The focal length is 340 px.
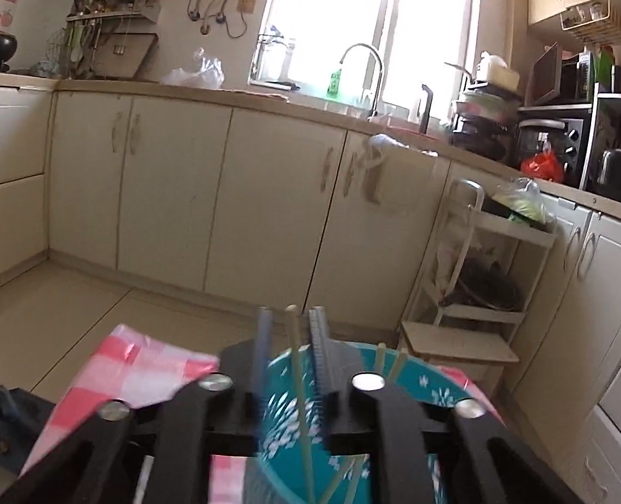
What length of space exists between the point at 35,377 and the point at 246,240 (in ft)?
2.69

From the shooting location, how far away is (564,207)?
0.88m

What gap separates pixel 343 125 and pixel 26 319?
49.18 inches

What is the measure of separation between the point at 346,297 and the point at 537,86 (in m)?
1.42

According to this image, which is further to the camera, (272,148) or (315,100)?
(315,100)

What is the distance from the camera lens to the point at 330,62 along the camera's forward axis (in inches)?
58.39

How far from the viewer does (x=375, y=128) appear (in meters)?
1.00

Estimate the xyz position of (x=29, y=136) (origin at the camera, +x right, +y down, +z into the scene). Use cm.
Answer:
(-102.1, -41.1, 84.6)

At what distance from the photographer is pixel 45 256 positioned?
1125 mm

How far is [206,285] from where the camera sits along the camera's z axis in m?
1.19

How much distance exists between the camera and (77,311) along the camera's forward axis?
961 millimetres

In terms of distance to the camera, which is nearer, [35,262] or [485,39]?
[35,262]

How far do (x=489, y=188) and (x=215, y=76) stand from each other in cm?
109.8

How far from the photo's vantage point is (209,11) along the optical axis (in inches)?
50.60

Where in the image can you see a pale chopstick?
(301,400)

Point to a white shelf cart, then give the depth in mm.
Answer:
(478,281), 1025 mm

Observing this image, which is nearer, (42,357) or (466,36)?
(42,357)

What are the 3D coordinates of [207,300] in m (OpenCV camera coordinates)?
(-0.385, 0.187, 1.210)

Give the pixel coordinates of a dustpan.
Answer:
[4, 423]

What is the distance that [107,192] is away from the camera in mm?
1057
